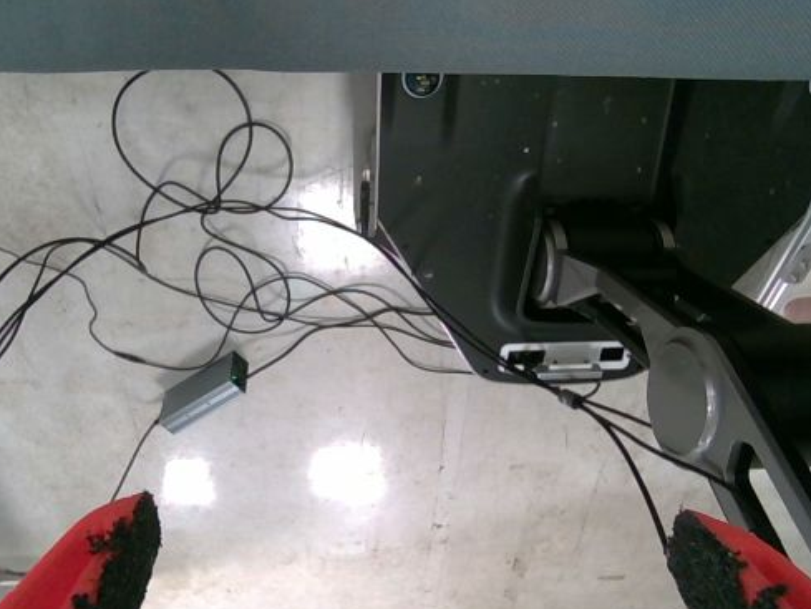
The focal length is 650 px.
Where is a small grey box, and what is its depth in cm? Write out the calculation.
Pixel: (209, 387)
Edge pixels: (159, 418), (246, 366)
Size in the image = √((246 − 159)² + (418 − 366)²) = 101 px
Real size ≈ 22.0 cm
Distance = focal length × real size ÷ size in the image = 650 × 22.0 ÷ 101 = 141.6 cm
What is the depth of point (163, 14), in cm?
18.3
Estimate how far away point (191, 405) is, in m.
1.372
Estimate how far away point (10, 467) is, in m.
1.644
